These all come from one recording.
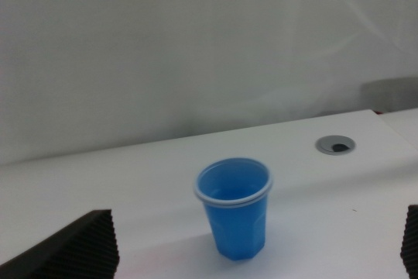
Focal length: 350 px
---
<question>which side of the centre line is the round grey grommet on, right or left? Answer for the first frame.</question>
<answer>right</answer>
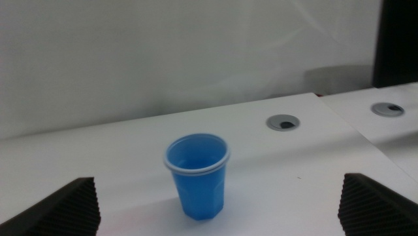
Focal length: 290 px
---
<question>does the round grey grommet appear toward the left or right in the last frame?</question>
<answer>right</answer>
